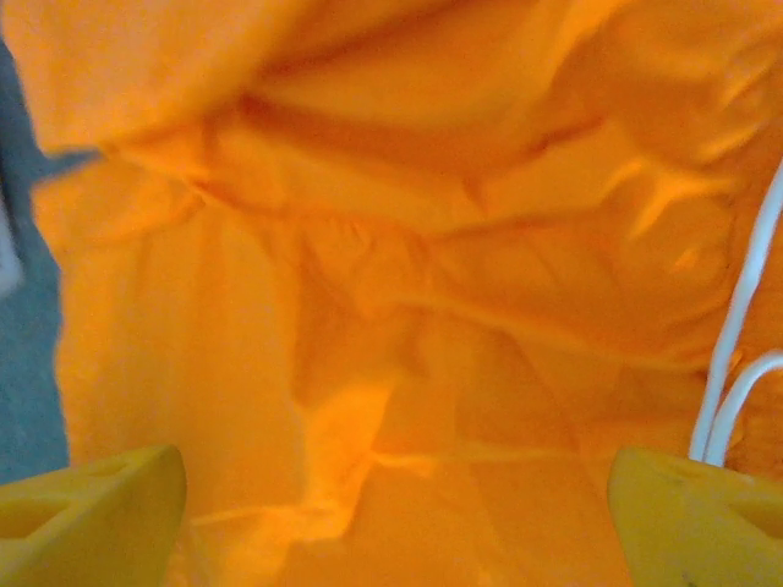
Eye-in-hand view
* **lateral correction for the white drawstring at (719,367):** 107 mm to the right
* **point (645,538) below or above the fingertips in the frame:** below
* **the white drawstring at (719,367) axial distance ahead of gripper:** 61 mm
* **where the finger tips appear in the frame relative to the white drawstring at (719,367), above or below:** below
